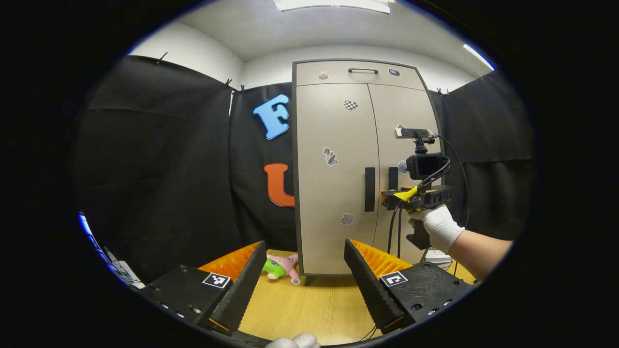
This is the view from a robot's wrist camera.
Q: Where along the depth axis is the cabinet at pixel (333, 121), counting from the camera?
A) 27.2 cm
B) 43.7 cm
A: B
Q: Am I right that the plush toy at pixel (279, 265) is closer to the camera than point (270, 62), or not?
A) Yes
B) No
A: A
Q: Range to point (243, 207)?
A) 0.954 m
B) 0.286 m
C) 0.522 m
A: A
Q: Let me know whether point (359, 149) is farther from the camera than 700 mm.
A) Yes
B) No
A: B
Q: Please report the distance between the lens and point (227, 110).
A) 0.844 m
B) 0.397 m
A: A
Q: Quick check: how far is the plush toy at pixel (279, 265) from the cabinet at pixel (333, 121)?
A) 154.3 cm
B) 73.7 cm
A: B
